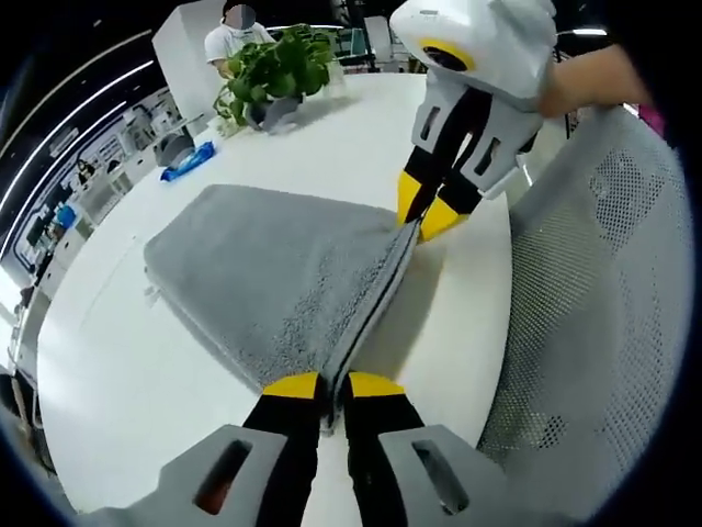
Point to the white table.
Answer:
(122, 373)

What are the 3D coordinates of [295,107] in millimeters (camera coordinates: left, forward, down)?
(113, 458, -386)

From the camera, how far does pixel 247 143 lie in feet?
1.604

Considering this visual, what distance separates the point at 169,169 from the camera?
461 millimetres

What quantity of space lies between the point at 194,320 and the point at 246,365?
75 mm

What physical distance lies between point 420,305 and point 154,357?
263 mm

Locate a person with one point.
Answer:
[234, 33]

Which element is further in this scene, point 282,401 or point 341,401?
point 341,401

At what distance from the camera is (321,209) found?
212 millimetres

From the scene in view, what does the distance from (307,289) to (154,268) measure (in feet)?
0.744

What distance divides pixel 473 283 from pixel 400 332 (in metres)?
0.075

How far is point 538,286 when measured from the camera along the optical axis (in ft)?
0.471

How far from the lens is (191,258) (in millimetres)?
212

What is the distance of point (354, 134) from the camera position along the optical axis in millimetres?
391

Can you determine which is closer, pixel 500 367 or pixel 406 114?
pixel 500 367

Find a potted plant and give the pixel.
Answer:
[269, 71]

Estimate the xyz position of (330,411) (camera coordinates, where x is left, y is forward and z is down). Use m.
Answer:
(0.006, 0.102, 0.073)

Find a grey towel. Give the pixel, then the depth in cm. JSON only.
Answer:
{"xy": [280, 273], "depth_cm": 17.5}

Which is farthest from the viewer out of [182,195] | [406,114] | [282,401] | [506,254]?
[406,114]

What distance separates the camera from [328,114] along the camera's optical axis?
516 millimetres

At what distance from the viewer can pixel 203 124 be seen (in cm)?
236.6
